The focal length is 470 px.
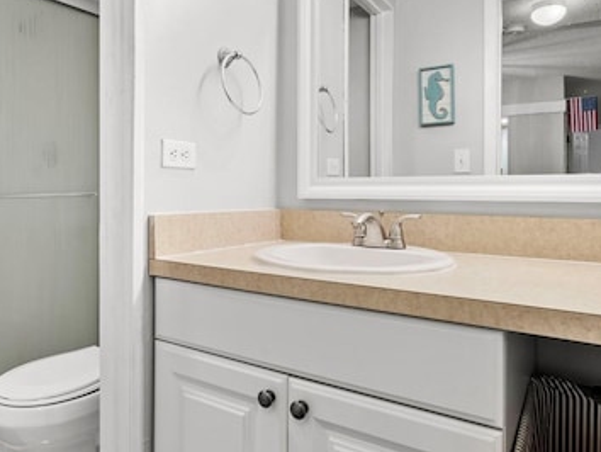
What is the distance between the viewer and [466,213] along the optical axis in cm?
142

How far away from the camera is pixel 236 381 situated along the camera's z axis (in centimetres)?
104

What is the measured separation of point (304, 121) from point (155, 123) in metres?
0.61

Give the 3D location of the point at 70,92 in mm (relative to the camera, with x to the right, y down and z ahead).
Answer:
(-1106, -641, 2150)

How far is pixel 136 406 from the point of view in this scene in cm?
117

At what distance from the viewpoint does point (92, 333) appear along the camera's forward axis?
7.68 feet

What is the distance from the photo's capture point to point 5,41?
1.88 metres

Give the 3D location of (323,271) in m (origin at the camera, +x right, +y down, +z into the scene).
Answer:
(0.04, 0.09, 0.98)

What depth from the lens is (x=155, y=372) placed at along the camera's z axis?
3.90 ft

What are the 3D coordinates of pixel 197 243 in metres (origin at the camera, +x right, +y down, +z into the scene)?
(-0.29, 0.05, 1.31)

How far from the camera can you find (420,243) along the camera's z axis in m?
1.46

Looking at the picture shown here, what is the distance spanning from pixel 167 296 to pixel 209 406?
28 centimetres

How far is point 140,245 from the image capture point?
1.15 meters

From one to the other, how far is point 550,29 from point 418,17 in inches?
14.8

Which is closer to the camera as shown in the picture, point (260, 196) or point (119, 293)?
point (119, 293)

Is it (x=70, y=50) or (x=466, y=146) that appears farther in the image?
(x=70, y=50)

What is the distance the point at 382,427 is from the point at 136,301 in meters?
0.64

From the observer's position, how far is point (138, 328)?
116 centimetres

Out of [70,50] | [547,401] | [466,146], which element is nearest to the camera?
[547,401]

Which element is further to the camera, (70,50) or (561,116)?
(70,50)

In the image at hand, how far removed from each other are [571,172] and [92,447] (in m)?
1.68

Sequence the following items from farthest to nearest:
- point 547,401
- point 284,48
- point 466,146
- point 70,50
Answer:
point 70,50
point 284,48
point 466,146
point 547,401

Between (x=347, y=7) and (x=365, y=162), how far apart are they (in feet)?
1.73
